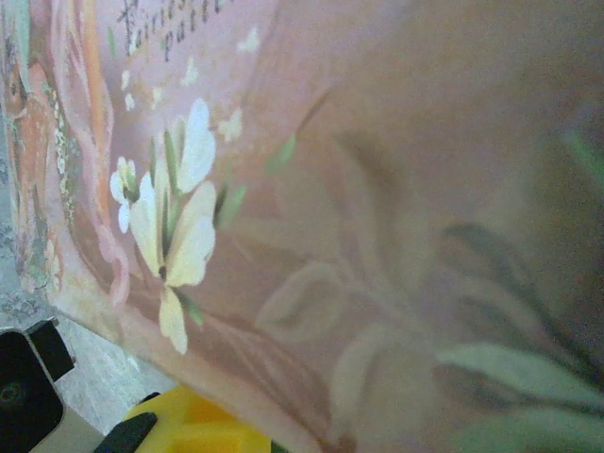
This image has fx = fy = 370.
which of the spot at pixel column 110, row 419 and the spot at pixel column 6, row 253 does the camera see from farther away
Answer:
The spot at pixel column 6, row 253
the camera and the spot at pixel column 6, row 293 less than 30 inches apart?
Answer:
Yes
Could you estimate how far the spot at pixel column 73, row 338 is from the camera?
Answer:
18.1 inches
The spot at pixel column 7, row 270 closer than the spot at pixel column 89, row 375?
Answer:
No
